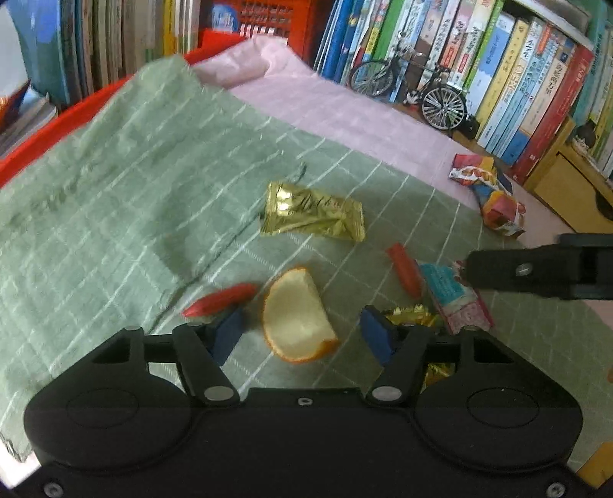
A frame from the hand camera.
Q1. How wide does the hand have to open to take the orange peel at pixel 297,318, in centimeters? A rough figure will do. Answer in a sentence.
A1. To fit around the orange peel at pixel 297,318, the fingers should spread 4 cm.

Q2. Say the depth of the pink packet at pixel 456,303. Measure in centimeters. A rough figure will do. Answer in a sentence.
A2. In camera coordinates, the pink packet at pixel 456,303 has a depth of 15 cm.

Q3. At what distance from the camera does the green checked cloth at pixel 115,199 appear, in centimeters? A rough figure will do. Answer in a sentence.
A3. The camera is separated from the green checked cloth at pixel 115,199 by 19 cm.

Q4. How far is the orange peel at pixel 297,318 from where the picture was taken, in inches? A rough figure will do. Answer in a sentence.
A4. Looking through the camera, the orange peel at pixel 297,318 is about 6 in away.

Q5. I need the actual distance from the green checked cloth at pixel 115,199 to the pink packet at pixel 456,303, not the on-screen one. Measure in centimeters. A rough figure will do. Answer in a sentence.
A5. The real-world distance between the green checked cloth at pixel 115,199 and the pink packet at pixel 456,303 is approximately 25 cm.

